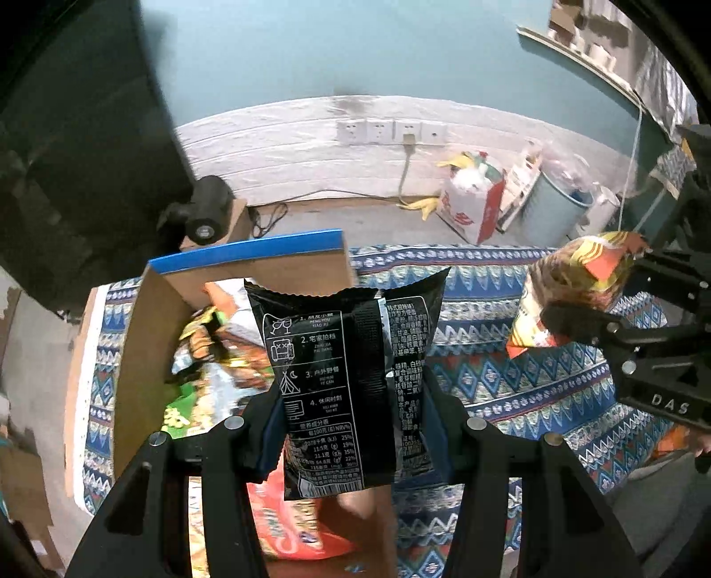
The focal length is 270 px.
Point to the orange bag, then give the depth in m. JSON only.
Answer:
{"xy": [573, 285], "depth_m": 0.102}

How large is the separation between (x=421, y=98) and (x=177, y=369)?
0.839 meters

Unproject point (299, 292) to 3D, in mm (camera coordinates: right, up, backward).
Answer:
(-64, 9, -321)

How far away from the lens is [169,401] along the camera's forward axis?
241 millimetres

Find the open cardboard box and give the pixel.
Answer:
(249,271)

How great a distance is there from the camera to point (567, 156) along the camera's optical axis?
581mm

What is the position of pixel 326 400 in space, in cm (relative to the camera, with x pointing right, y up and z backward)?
(-1.0, -3.7, -9.6)

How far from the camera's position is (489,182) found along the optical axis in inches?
25.83

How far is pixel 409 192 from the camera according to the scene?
91.6cm

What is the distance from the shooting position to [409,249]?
0.347 metres

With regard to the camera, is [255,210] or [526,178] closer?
[526,178]

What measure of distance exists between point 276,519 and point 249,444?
0.484ft

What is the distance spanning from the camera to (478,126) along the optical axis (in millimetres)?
670

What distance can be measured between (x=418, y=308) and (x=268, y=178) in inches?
34.58

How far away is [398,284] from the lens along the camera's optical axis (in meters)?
0.325

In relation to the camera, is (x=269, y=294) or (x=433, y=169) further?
(x=433, y=169)

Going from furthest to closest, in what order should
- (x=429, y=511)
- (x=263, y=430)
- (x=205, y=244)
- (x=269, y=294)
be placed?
(x=205, y=244)
(x=429, y=511)
(x=269, y=294)
(x=263, y=430)

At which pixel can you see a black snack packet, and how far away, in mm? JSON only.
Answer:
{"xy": [341, 369], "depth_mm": 97}

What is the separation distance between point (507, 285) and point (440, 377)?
0.176 m

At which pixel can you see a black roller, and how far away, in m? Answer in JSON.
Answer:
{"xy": [209, 213], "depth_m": 0.679}

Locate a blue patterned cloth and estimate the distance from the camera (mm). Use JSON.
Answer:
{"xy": [489, 355], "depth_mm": 295}

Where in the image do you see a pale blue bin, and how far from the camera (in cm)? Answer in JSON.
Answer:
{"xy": [555, 213], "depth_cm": 71.4}

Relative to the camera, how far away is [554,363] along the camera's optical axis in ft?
0.965
